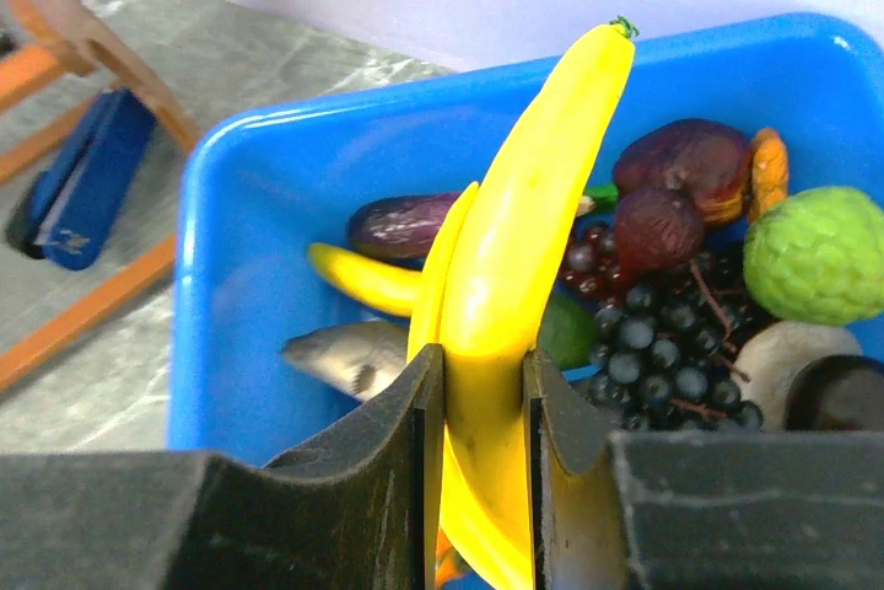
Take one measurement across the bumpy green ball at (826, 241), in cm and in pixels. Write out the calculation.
True size ≈ 6.8 cm
Edge pixels: (826, 187), (826, 323)
Size in pixels = 323 - 187 = 136 px
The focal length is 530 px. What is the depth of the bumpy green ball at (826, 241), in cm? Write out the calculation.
Depth = focal length · true size / size in pixels = 530 · 6.8 / 136 = 26.5 cm
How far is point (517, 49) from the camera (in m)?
0.42
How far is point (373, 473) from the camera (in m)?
0.07
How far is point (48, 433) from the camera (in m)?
0.39
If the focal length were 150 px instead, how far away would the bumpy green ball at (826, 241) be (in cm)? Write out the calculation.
Depth = focal length · true size / size in pixels = 150 · 6.8 / 136 = 7.5 cm
